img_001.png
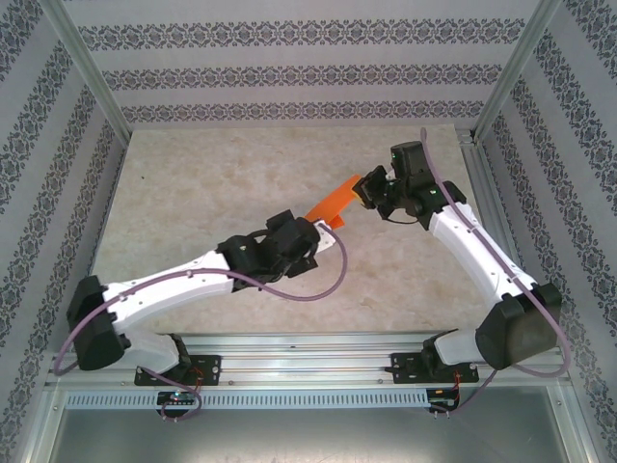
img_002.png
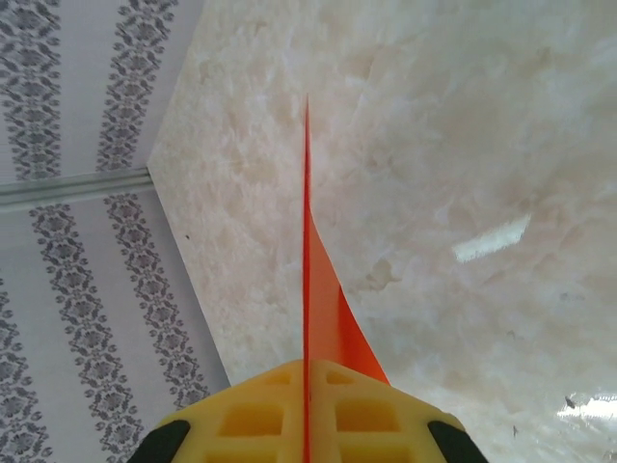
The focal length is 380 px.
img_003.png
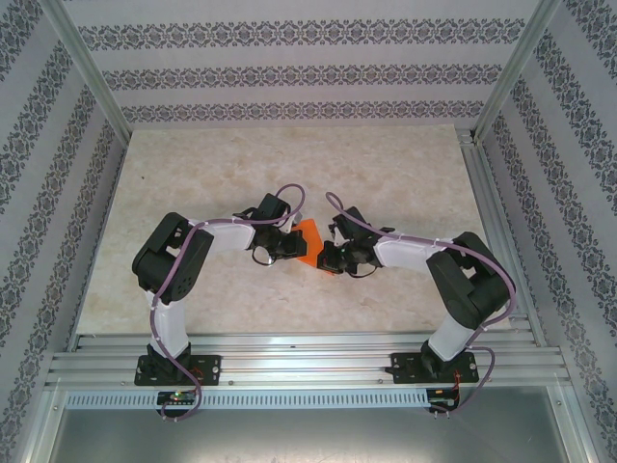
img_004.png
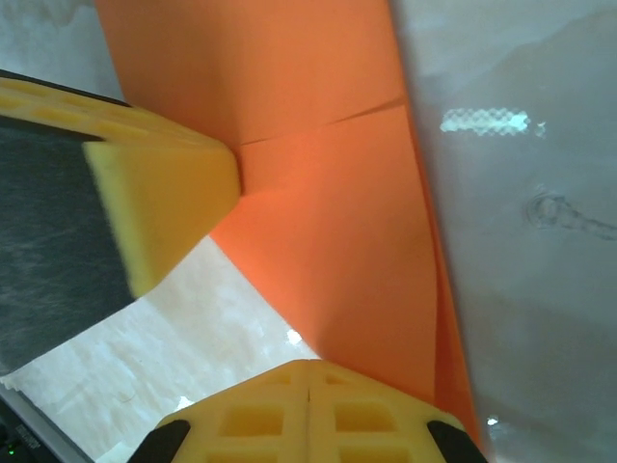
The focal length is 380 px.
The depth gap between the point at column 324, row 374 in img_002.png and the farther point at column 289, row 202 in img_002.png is 38.3 centimeters.
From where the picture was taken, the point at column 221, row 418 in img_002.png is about 6.5 centimeters away.
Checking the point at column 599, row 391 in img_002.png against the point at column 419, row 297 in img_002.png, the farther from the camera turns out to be the point at column 419, row 297 in img_002.png.
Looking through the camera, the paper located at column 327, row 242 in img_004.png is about 9.2 centimeters away.
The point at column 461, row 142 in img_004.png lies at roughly 7.0 centimeters from the camera.
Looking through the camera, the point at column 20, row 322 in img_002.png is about 64.8 centimeters away.
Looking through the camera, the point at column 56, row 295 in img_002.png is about 68.9 centimeters away.
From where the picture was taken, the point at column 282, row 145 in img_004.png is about 9.3 centimeters away.
